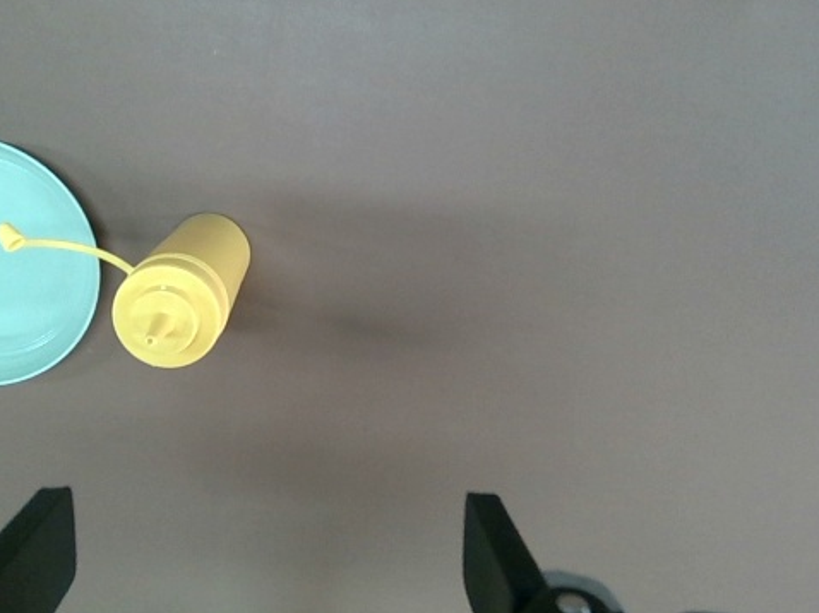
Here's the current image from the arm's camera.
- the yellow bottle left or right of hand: left
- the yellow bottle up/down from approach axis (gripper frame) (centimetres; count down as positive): -1.5
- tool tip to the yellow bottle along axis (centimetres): 20.4
